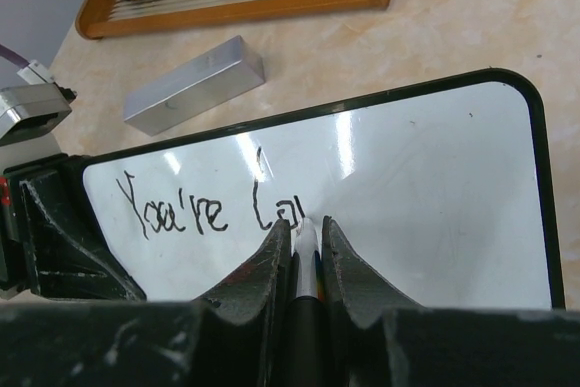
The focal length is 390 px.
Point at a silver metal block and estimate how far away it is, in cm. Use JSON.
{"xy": [195, 83], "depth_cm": 41.5}
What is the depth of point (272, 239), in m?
0.122
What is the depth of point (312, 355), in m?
0.078
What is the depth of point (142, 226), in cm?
27.2
